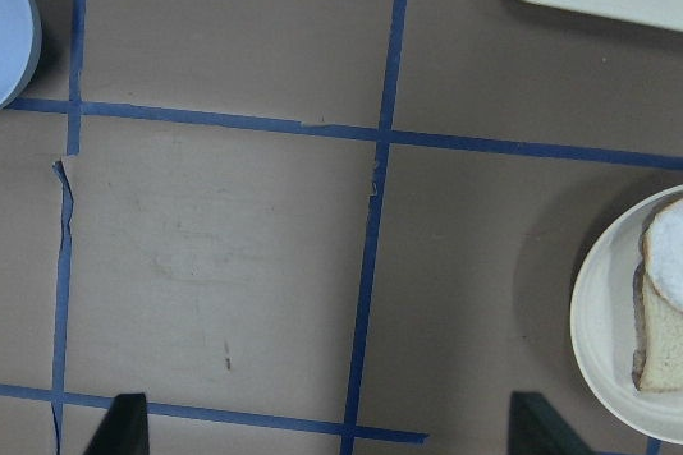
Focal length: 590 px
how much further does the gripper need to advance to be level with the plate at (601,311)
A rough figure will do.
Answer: 29 cm
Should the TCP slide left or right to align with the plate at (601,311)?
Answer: right
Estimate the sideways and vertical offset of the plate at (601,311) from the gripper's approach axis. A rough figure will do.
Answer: right 23 cm and down 6 cm
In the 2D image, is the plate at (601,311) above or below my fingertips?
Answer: above
